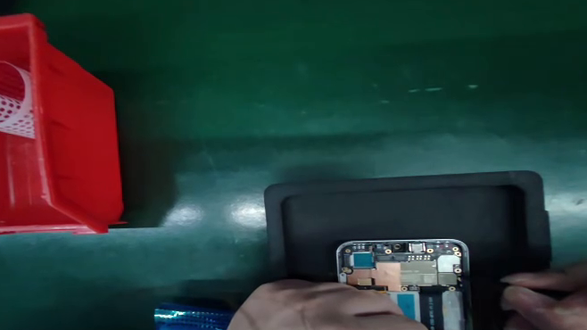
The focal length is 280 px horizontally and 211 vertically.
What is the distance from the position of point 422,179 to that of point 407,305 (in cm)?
10.4

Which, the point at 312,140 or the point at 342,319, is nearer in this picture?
the point at 342,319

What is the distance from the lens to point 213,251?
18.2 cm

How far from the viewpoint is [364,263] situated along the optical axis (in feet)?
0.55

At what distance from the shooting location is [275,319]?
111 mm

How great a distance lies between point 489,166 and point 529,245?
0.218ft

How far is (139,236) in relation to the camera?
0.18 m

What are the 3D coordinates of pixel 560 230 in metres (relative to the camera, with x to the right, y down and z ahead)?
(0.167, 0.056, 0.186)

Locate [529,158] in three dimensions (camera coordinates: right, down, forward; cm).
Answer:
(14.7, -0.3, 19.6)

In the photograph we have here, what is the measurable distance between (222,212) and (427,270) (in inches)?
5.46

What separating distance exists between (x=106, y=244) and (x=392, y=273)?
0.20m

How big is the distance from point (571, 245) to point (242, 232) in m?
0.21

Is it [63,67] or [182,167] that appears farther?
[182,167]

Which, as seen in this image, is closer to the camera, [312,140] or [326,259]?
[326,259]

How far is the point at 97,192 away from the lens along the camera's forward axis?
0.16m

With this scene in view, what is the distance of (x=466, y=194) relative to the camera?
18.0 cm

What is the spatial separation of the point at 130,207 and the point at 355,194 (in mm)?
158

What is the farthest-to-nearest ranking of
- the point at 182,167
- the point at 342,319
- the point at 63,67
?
1. the point at 182,167
2. the point at 63,67
3. the point at 342,319

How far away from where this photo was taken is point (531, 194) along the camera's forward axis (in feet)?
0.56

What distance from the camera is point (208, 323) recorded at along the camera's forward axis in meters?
0.15

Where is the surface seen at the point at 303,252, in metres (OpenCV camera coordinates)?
(0.006, 0.075, 0.171)

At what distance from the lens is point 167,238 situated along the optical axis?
0.18 metres

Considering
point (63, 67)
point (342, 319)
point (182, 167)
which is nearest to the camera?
point (342, 319)
